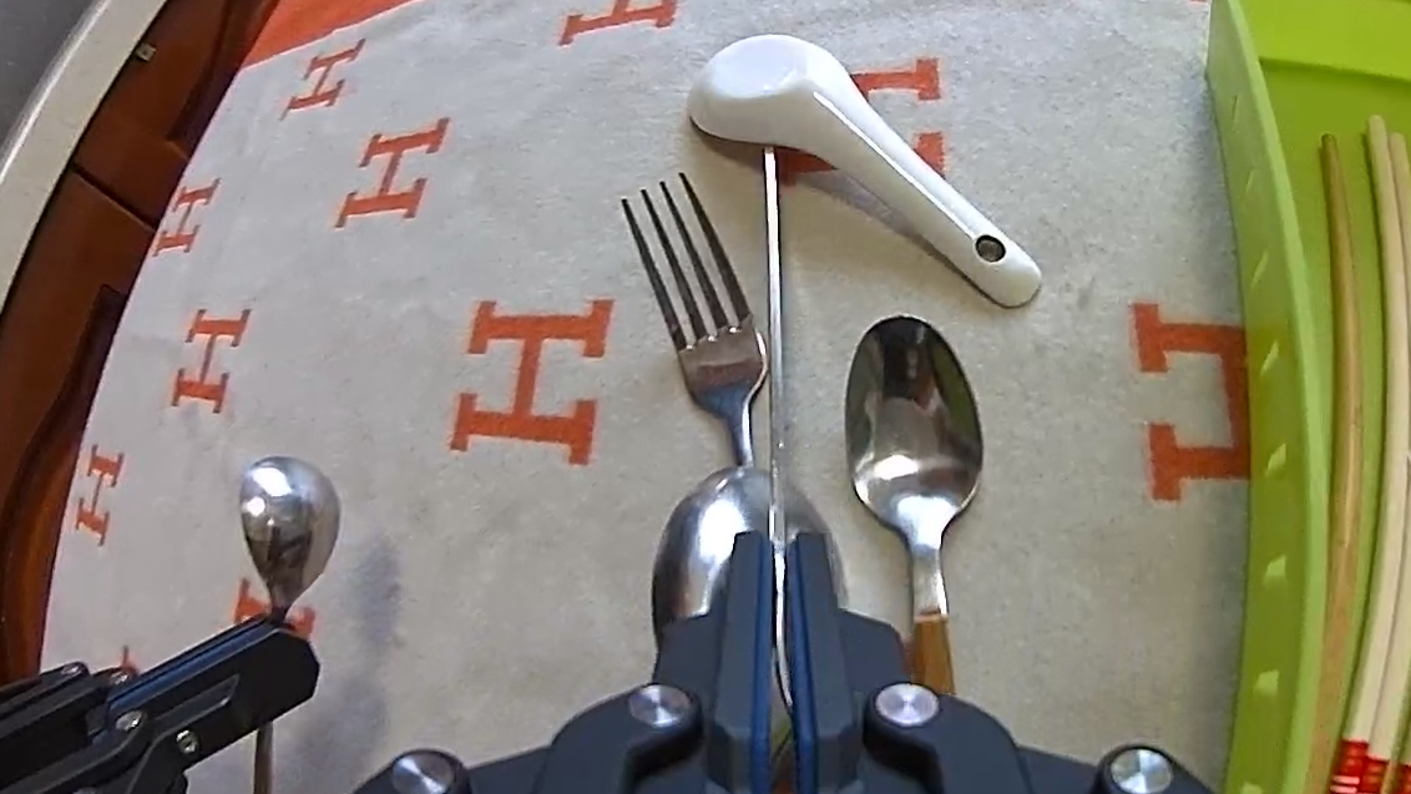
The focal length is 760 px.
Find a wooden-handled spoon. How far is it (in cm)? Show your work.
Position in the image: (916, 419)
Edge pixels: (860, 503), (970, 503)
Size in the image = 970 - 860 = 110 px
Physical size ≈ 2.3 cm
Distance = focal length × physical size / size in the image = 760 × 2.3 / 110 = 15.9 cm
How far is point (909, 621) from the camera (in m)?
0.146
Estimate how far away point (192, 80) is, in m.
0.396
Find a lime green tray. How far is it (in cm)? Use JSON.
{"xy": [1270, 193], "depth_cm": 11.7}
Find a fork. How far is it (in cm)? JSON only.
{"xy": [722, 350], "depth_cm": 18.2}
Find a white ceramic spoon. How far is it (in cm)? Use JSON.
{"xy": [859, 146], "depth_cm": 18.0}
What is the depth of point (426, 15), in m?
0.299
